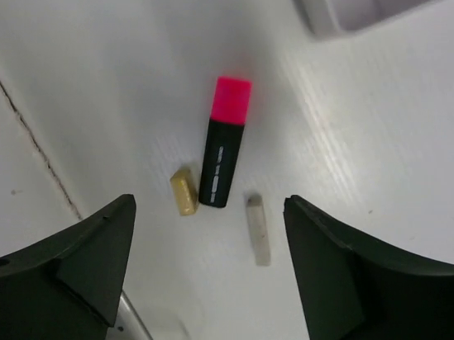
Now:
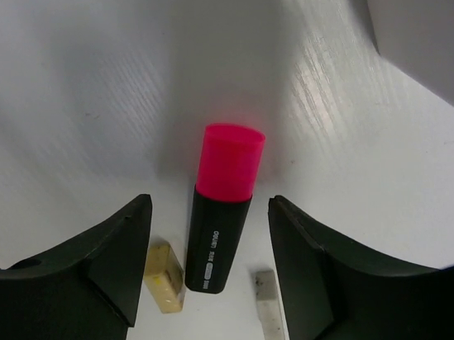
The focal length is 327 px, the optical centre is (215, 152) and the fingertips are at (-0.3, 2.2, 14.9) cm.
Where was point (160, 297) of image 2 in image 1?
[180, 200]
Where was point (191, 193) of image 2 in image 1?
[207, 126]
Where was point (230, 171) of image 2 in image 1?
[231, 100]
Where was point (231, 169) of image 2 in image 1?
[232, 99]
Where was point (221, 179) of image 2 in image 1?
[226, 106]
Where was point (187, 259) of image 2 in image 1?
[200, 181]
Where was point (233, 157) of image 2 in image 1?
[233, 91]
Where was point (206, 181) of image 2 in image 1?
[217, 108]
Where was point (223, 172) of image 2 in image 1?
[227, 101]
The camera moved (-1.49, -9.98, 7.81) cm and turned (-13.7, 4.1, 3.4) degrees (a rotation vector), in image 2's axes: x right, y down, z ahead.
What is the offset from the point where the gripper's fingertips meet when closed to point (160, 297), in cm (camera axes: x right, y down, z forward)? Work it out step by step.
Match in image 1: (180, 200)
Lens distortion: small
With the camera's turn undone = (180, 200) rotated by (13.7, -4.1, -3.4) degrees = (157, 124)
Disparity in y = 124 - 297 = -173 px
Pixels from centre = 124 - 152 = -28 px
Depth = (focal length * move down - pixels from centre * move ahead) / disparity = (327 * (-9.98) - (-28) * 7.81) / (-173) = (-3263.46 - (-218.68)) / (-173) = -3044.78 / (-173) = 17.6 cm
Right of the camera = (x - centre x) * depth / focal length = (160 - 215) * 17.6 / 327 = -3.0 cm
Down from the camera = (y - centre y) * depth / focal length = (297 - 152) * 17.6 / 327 = 7.8 cm
From the fingertips = (right, down, depth) - fingertips = (-3.0, 7.8, 17.6) - (-0.3, 2.2, 14.9) = (-2.7, 5.6, 2.7) cm
Between the fingers? no
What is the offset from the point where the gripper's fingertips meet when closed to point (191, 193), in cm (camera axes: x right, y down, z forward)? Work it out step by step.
Match in image 1: (207, 126)
Lens distortion: small
With the camera's turn undone = (207, 126) rotated by (13.7, -4.1, -3.4) degrees = (178, 45)
Disparity in y = 45 - 193 = -148 px
Pixels from centre = 45 - 152 = -107 px
Depth = (focal length * move down - pixels from centre * move ahead) / disparity = (327 * (-9.98) - (-107) * 7.81) / (-148) = (-3263.46 - (-835.67)) / (-148) = -2427.79 / (-148) = 16.4 cm
Right of the camera = (x - centre x) * depth / focal length = (191 - 215) * 16.4 / 327 = -1.2 cm
Down from the camera = (y - centre y) * depth / focal length = (193 - 152) * 16.4 / 327 = 2.1 cm
From the fingertips = (right, down, depth) - fingertips = (-1.2, 2.1, 16.4) - (-0.3, 2.2, 14.9) = (-0.9, -0.1, 1.5) cm
Between the fingers? maybe
